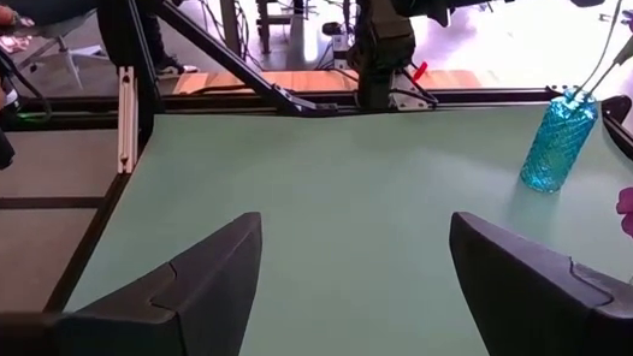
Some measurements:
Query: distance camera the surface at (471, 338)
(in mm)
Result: 364 mm
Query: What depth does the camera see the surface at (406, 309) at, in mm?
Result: 387 mm
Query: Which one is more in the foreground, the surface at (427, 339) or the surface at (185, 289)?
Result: the surface at (185, 289)
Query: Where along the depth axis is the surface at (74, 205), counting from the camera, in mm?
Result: 502 mm
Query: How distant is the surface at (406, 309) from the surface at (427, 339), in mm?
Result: 34 mm
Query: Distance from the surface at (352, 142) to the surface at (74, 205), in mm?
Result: 381 mm
